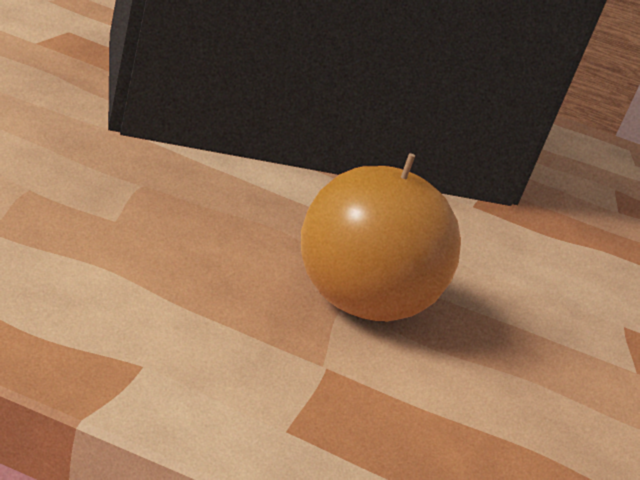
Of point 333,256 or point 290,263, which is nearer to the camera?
point 333,256

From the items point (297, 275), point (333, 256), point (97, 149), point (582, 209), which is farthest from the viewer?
point (582, 209)

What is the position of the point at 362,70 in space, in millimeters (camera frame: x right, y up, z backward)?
(23, 92, -463)

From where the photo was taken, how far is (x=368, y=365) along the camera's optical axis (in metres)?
0.329

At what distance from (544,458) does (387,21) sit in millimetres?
245

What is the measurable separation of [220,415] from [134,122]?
21.9 cm

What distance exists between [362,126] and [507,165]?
9.6cm

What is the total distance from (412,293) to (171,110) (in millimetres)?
188

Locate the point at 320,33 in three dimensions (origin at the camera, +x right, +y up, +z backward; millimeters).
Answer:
(0, 108, -448)

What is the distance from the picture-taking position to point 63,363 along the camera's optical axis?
0.918ft

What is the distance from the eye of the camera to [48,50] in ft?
1.757

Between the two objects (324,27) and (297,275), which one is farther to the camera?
(324,27)

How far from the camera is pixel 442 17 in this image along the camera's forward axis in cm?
45.7

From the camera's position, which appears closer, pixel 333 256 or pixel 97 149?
pixel 333 256

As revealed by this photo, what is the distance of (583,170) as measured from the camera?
638 mm

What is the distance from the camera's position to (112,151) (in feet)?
1.419

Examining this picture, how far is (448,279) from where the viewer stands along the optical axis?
1.124ft

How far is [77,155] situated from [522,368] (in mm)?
232

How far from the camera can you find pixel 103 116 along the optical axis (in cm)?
46.9

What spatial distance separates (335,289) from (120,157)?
0.505ft

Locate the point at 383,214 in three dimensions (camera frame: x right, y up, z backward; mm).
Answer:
(24, 10, -325)

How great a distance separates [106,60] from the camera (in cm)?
55.0

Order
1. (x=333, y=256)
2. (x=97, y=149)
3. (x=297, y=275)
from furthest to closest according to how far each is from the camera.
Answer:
1. (x=97, y=149)
2. (x=297, y=275)
3. (x=333, y=256)
